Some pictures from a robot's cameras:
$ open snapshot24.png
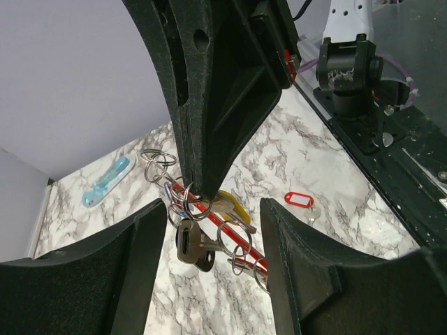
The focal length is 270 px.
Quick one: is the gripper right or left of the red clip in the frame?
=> left
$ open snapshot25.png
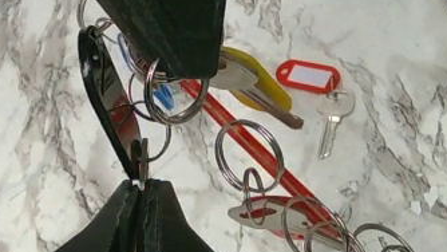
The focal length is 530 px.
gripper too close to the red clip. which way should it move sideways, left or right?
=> left
